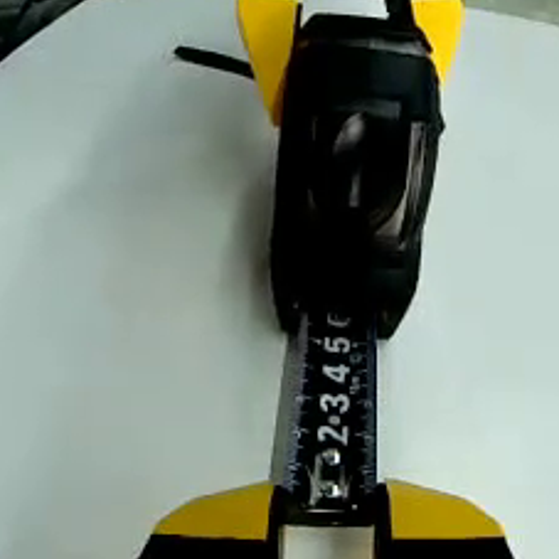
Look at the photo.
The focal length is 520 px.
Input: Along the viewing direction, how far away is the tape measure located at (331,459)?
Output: The depth of the tape measure located at (331,459) is 12.2 centimeters.
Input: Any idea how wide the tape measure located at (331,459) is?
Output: The width of the tape measure located at (331,459) is 2.2 centimeters.
